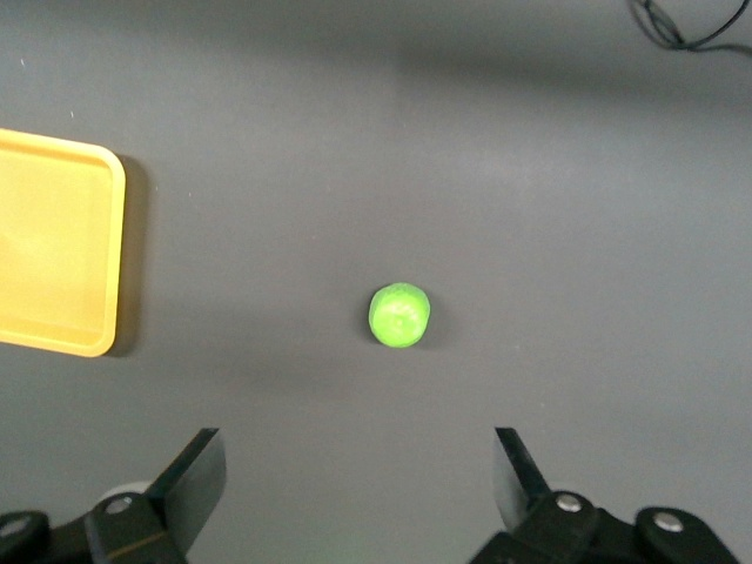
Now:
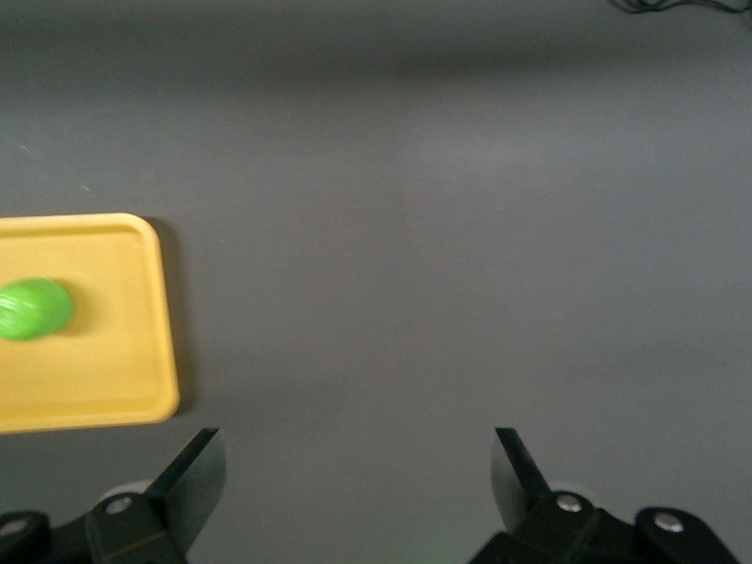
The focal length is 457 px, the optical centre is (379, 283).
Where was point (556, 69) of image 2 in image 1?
[568, 92]
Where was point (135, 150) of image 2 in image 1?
[126, 88]
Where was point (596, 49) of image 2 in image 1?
[616, 80]
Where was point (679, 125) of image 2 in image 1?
[691, 179]
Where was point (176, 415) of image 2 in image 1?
[111, 354]
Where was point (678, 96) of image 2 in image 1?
[696, 148]
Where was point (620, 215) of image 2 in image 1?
[605, 261]
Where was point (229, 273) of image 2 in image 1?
[191, 228]
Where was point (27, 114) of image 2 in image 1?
[30, 30]
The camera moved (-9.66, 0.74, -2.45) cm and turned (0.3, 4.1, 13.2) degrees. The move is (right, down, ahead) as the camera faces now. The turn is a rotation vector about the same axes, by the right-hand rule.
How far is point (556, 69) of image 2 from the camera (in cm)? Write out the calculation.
Same point in image 1: (568, 92)
Lens distortion: small
Corrected for the turn = (568, 92) rotated by (-0.3, -4.1, -13.2) degrees = (484, 66)
Shift in x = 484 - 556 = -72 px
Pixels from centre = 484 - 379 = 105 px
Depth = (focal length × move right - pixels from centre × move ahead) / shift = (457 × (-9.66) - 105 × (-2.45)) / (-72) = (-4414.62 - (-257.25)) / (-72) = -4157.37 / (-72) = 57.7 cm
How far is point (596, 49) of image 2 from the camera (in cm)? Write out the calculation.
Same point in image 1: (616, 80)
Lens distortion: small
Corrected for the turn = (616, 80) rotated by (-0.3, -4.1, -13.2) degrees = (526, 45)
Shift in x = 526 - 596 = -70 px
Pixels from centre = 526 - 379 = 147 px
Depth = (focal length × move right - pixels from centre × move ahead) / shift = (457 × (-9.66) - 147 × (-2.45)) / (-70) = (-4414.62 - (-360.15)) / (-70) = -4054.47 / (-70) = 57.9 cm
